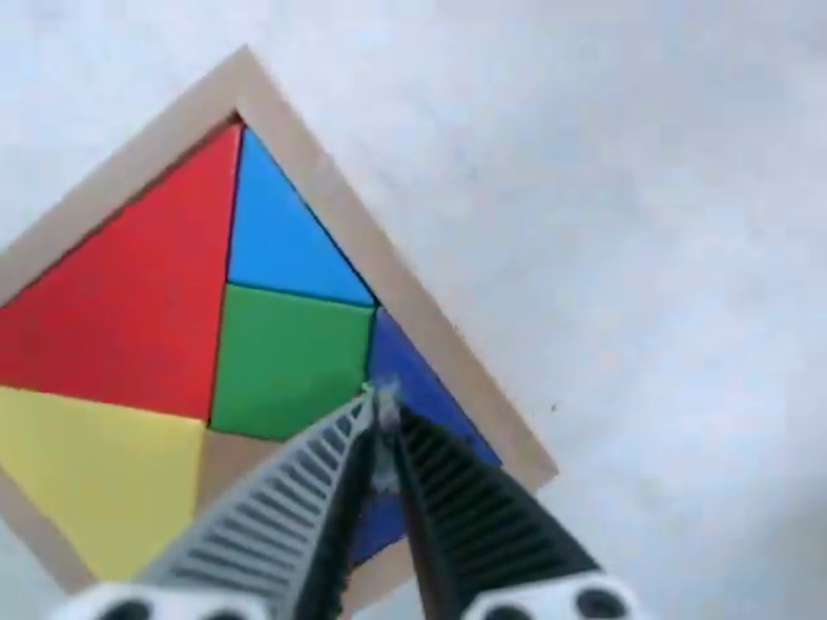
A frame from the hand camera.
Prompt: Could you check if the yellow triangle at (107,470) is to the left or right of the light-blue triangle at (282,251) in this image?
Response: Left.

Prompt: Compared to the green square, which way vertically is the light-blue triangle at (282,251) in the image, down or up?
Response: Up.

Prompt: which direction does the green square need to be dragged to reach the yellow triangle at (107,470), right or left?
Response: Left.

Prompt: To get to the yellow triangle at (107,470), what vertical direction in the photo does the light-blue triangle at (282,251) need to move in?
Response: Down.

Prompt: Quick check: is the green square narrow enough for fingers that open to 2 in?
Response: Yes.

